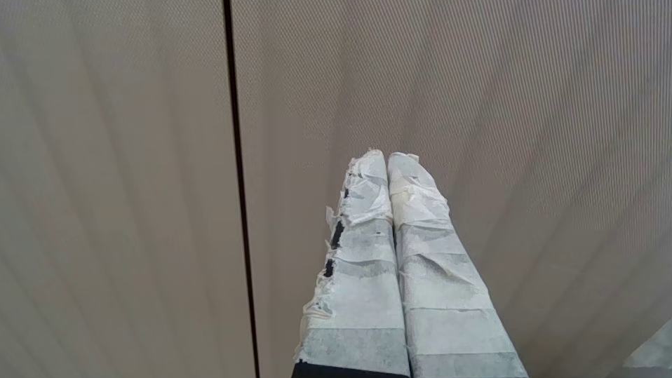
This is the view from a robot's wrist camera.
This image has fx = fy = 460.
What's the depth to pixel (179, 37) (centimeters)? Roughly 25.6 centimeters from the viewpoint.
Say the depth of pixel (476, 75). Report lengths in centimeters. About 26.7 centimeters from the camera.
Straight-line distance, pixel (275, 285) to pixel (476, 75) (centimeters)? About 25.2 centimeters, straight-line.
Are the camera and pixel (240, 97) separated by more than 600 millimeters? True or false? false
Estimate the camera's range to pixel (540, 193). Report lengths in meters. About 0.327 meters from the camera.
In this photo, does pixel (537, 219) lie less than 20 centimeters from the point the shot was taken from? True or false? false
